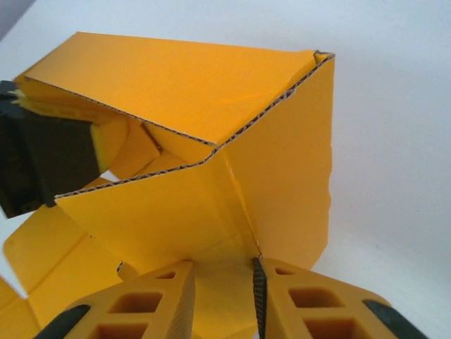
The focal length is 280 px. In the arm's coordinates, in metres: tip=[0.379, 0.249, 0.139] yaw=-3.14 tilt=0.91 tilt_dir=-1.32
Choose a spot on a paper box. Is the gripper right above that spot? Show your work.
Paper box: at (212, 133)
Spot straight below the gripper: (229, 273)
Gap right in the picture ≈ 0.007 m (measured in the arm's xy plane; from this camera angle, the point appears left of the landing spot)
Gap up in the picture ≈ 0.033 m
Picture right, in the arm's axes = (cos(yaw), sin(yaw)) = (cos(-3.14), sin(-3.14)) = (-1.000, -0.002)
Picture up, in the arm's axes = (-sin(yaw), cos(yaw)) = (0.002, -1.000)
Move = gap right × picture right + gap up × picture up = 0.007 × (-1.000, -0.002) + 0.033 × (0.002, -1.000) = (-0.007, -0.033) m
Target = tip + move = (0.379, 0.249) + (-0.007, -0.033) = (0.372, 0.216) m
Length of the move = √((-0.007)² + (-0.033)²) = 0.034 m
Lined up (within 0.02 m)? 0.034 ≥ 0.02, so no
